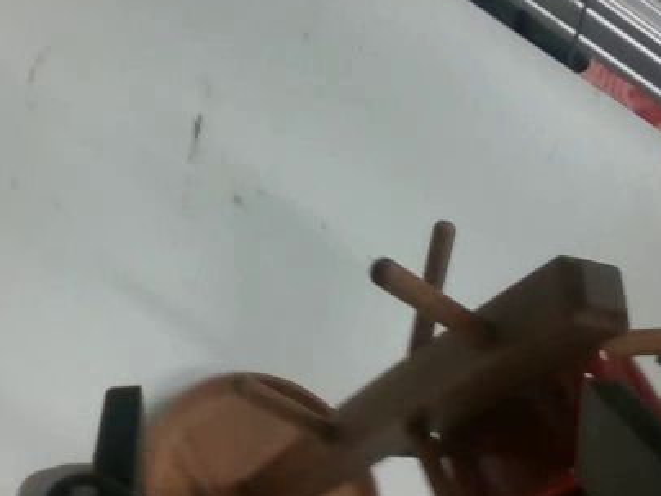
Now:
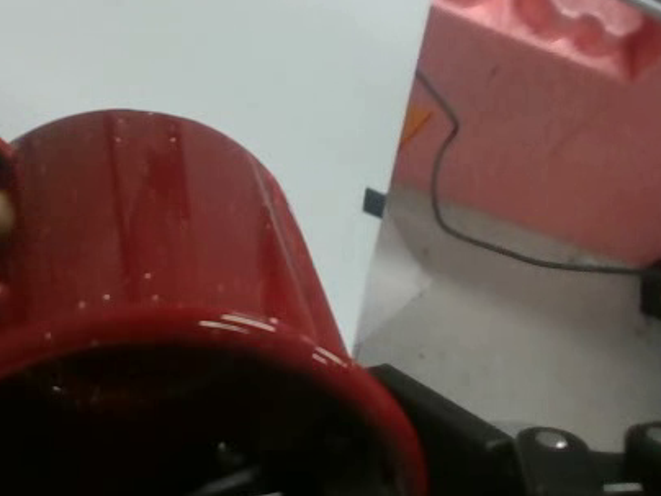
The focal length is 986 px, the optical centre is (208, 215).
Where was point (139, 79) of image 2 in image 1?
[493, 222]
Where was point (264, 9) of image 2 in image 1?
[588, 186]
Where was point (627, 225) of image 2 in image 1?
out of view
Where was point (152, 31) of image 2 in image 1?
[505, 187]
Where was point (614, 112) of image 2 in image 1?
out of view
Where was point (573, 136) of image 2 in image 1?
out of view
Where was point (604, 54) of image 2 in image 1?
out of view
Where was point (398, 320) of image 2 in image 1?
hidden
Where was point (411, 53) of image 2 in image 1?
out of view
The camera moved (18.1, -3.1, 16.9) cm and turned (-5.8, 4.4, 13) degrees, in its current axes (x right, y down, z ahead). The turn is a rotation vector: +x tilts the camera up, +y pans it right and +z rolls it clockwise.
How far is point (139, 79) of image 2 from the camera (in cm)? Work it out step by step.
Same point in image 1: (493, 222)
Lens distortion: small
Without the rotation = (493, 222) rotated by (5.8, -4.4, -13) degrees = (398, 68)
Parallax in x = 398 - 139 = 259 px
Pixels from centre = 398 - 208 = 190 px
Depth = (focal length * move right - pixels from centre * move ahead) / parallax = (986 * 18.1 - 190 * 16.9) / 259 = (17846.6 - 3211) / 259 = 14635.6 / 259 = 56.5 cm
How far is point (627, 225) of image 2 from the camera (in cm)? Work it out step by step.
Same point in image 1: out of view, so can't triangulate
Depth ~ 127.1 cm
